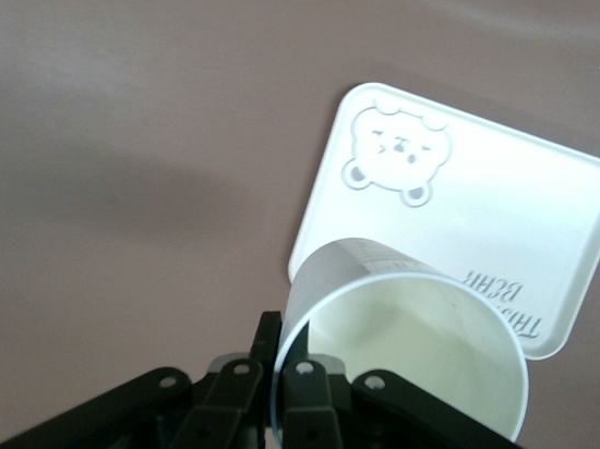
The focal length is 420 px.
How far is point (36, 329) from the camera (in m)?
0.418
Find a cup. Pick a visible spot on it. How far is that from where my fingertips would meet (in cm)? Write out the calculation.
Where the fingertips would meet: at (283, 351), depth: about 16.4 cm
Cup: at (378, 310), depth: about 19.9 cm
Forward = object depth - fingertip depth = 19.9 - 16.4 = 3.5 cm
Right of the fingertips: about 4.2 cm
Down from the fingertips: about -0.7 cm
Straight-line distance = sqrt(forward^2 + right^2 + down^2) = sqrt(3.5^2 + 4.2^2 + (-0.7)^2) = 5.5 cm
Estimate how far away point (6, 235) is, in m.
0.405
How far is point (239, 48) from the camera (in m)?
0.398
